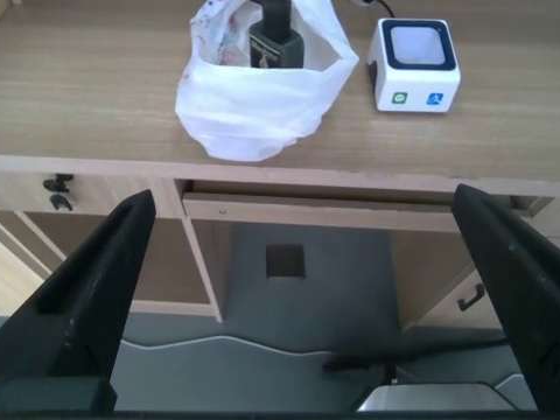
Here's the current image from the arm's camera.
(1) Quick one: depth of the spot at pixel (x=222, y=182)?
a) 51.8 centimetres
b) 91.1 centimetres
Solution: a)
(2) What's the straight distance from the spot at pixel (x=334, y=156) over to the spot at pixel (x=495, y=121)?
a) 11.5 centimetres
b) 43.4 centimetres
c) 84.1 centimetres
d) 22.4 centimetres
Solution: d)
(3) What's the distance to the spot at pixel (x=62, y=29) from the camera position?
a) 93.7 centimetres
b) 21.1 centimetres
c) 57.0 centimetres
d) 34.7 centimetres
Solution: c)
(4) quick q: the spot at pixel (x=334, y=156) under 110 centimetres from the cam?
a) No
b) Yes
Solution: b)
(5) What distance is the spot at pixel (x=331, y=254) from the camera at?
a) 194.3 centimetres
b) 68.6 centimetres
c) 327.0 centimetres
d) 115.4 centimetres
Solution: d)
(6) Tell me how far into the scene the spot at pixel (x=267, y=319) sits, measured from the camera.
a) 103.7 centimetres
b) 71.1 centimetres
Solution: a)
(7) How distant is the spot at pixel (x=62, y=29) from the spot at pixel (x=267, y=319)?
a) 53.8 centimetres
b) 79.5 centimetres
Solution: b)
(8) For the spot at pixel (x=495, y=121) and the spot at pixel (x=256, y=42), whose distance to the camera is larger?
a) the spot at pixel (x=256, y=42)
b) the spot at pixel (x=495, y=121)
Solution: b)
